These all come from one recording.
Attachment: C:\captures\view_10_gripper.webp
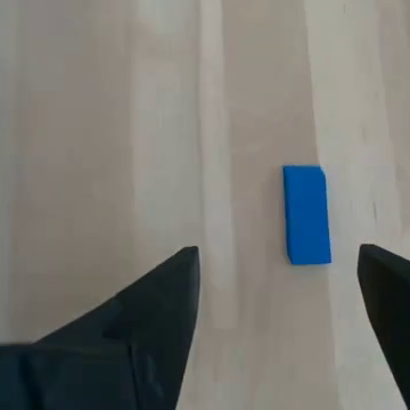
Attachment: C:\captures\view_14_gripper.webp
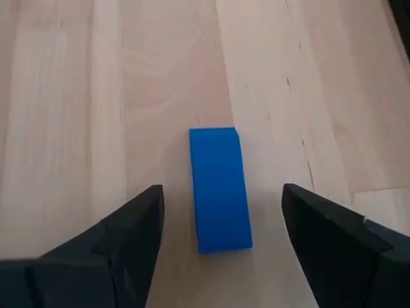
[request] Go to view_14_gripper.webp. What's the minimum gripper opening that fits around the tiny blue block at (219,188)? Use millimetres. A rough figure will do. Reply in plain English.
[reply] roughly 22 mm
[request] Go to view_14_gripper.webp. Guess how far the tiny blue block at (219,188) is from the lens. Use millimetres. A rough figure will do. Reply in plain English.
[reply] It's roughly 113 mm from the lens.
